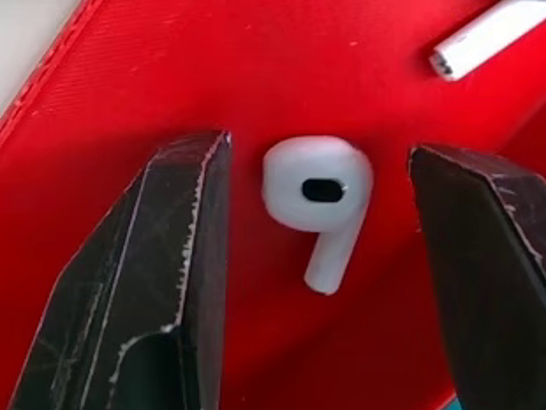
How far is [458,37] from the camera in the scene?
9.9 centimetres

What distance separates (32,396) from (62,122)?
0.049 metres

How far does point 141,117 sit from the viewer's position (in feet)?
0.331

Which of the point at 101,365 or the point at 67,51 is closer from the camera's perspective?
the point at 101,365

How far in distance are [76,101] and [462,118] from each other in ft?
0.195

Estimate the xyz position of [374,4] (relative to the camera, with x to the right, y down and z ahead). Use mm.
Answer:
(15, -29, 98)

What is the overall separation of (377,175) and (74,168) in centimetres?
4.7

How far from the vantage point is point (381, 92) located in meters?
0.106

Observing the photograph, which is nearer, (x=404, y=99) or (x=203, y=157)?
(x=203, y=157)

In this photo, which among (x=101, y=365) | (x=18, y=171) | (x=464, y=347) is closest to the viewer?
(x=101, y=365)

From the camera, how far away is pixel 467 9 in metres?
0.101

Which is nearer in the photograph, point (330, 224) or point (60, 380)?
point (60, 380)

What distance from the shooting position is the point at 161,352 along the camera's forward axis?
0.205 ft

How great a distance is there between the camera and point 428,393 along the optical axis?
0.094 m

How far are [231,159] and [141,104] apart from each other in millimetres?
15

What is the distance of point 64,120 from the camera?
0.325ft

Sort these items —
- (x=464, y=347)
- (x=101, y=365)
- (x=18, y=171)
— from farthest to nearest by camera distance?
(x=18, y=171), (x=464, y=347), (x=101, y=365)

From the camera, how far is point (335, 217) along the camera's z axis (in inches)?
4.25

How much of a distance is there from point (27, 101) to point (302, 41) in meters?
0.040

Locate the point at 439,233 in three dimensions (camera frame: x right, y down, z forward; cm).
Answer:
(2.1, 0.3, 8.9)

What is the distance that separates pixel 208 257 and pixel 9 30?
0.157 feet

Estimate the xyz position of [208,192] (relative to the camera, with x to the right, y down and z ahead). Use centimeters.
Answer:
(-0.7, -0.2, 7.8)

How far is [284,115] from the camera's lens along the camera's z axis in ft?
0.345
